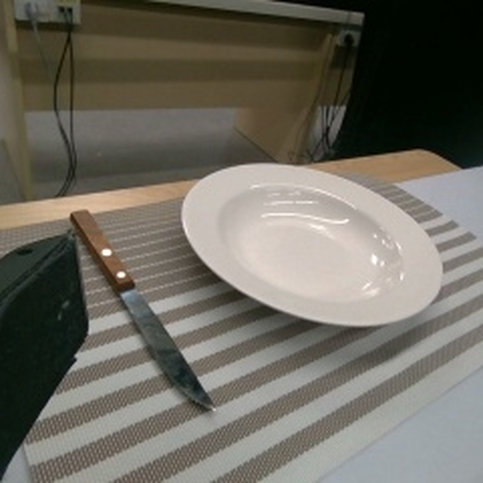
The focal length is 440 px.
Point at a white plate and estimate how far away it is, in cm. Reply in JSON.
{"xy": [302, 238], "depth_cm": 39.0}
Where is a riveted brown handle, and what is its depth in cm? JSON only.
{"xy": [113, 266], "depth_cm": 30.9}
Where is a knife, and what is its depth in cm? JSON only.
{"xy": [164, 347], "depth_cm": 26.6}
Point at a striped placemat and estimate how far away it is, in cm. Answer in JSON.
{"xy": [314, 387], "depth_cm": 26.8}
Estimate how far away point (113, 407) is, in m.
0.232
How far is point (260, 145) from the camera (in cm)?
230.7
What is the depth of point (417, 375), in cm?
29.2
